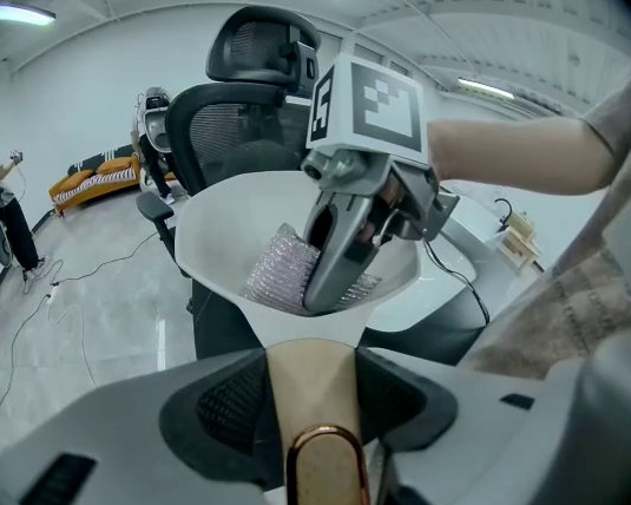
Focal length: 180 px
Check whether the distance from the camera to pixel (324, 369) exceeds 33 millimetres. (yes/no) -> Yes
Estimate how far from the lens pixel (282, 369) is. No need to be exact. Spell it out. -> Eighty millimetres
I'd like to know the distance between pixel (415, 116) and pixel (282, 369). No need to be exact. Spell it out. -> One hundred seventy-two millimetres
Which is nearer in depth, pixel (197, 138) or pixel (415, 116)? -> Pixel (415, 116)
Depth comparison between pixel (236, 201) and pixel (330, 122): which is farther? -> Pixel (236, 201)
